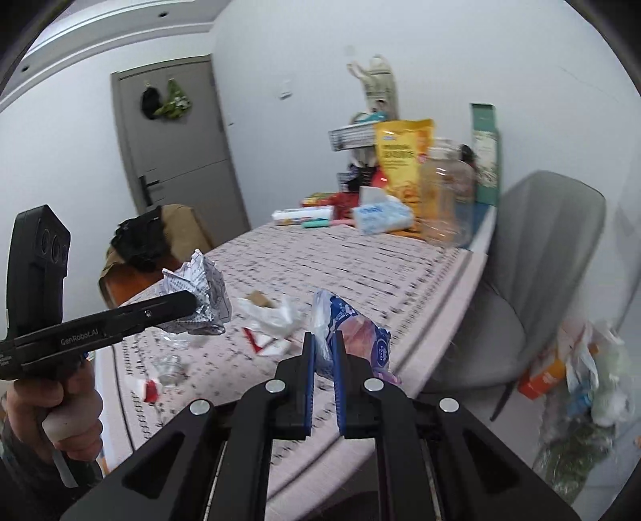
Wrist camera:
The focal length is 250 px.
Q: What's farther from the viewpoint: the spot at (223, 351) or the spot at (272, 281)?
A: The spot at (272, 281)
Q: What's the 3D distance the spot at (313, 479) to the spot at (213, 291) (meters)?
A: About 0.187 metres
Q: distance the spot at (223, 351) and the spot at (298, 124)
Use meters.
A: About 1.280 metres
Q: Estimate the distance from the camera to the spot at (293, 352). Use meters.
A: About 0.309 metres
Q: am i right that the spot at (313, 479) is further from camera than the spot at (298, 124)
True or false?
A: False
Q: Estimate the distance from the camera to the spot at (213, 291). Use meters.
A: About 0.177 metres
